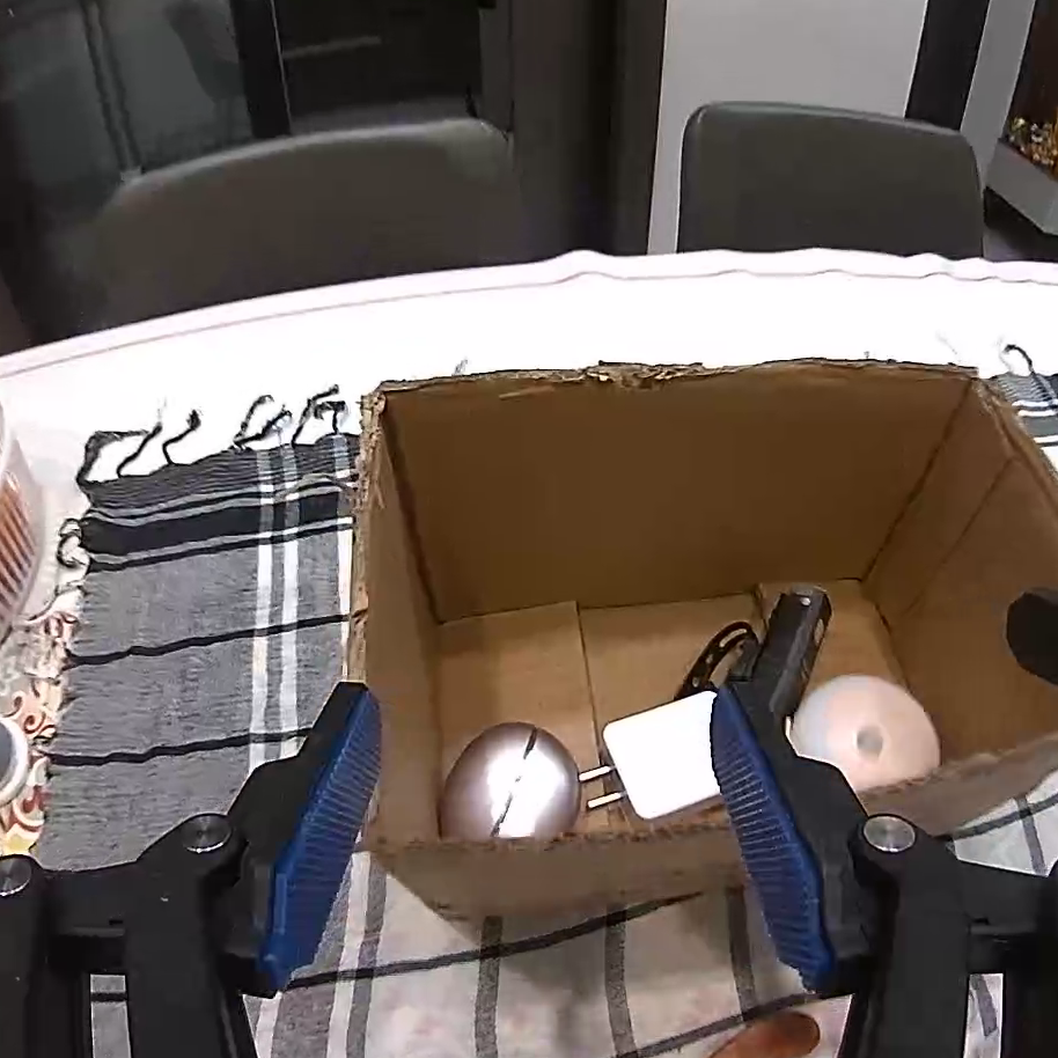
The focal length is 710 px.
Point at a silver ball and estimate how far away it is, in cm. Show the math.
Location: (511, 781)
Edges: (446, 781), (580, 781)
Apparent size = 580 - 446 = 134 px
Physical size ~ 5.1 cm
Depth = focal length * physical size / apparent size = 710 * 5.1 / 134 = 27.0 cm
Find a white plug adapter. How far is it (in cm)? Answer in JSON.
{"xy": [665, 752], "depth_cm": 27.1}
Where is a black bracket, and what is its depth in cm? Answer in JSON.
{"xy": [780, 640], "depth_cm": 28.9}
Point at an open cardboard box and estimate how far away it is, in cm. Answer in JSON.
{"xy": [670, 472], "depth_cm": 27.0}
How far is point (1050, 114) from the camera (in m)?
1.93
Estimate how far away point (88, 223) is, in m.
1.26
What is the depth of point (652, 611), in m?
0.34
